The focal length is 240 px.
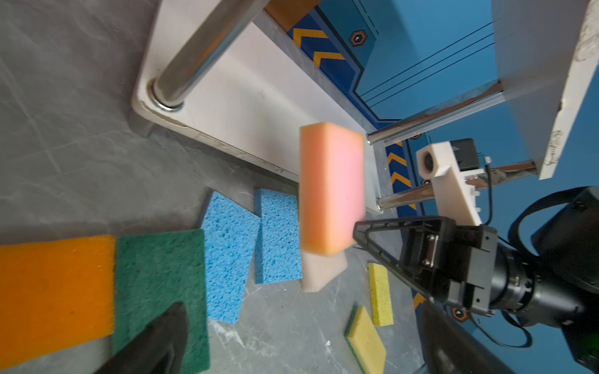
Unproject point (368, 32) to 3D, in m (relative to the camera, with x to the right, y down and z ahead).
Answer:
(0.174, -0.365, 0.583)

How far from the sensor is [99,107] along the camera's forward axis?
0.227 metres

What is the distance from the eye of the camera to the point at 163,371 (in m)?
0.083

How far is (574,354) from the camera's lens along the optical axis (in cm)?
20.3

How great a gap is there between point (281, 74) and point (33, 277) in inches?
12.99

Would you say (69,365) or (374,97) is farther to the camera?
(374,97)

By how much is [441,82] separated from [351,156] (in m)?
0.711

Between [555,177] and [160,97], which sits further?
[555,177]

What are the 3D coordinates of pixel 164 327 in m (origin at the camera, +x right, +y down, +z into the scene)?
(-0.045, 0.043, 0.081)

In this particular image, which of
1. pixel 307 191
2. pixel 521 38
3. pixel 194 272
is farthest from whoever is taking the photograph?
pixel 521 38

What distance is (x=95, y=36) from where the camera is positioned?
0.239 meters

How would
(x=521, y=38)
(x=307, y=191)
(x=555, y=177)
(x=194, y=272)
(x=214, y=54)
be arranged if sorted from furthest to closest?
(x=555, y=177) → (x=521, y=38) → (x=194, y=272) → (x=307, y=191) → (x=214, y=54)

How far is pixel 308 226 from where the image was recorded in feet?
0.634

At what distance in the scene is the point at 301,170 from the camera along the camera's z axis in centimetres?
20.2

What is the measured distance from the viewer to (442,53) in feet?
2.109

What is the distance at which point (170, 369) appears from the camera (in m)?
0.085

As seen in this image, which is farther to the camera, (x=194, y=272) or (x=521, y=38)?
(x=521, y=38)

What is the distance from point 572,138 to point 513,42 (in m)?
0.606

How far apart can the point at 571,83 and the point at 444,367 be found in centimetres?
23.3

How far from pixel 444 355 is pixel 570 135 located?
0.915 m

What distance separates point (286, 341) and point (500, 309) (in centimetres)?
24.9

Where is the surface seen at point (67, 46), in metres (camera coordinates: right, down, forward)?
(-0.214, -0.122, 0.219)

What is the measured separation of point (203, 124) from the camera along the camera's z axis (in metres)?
0.233
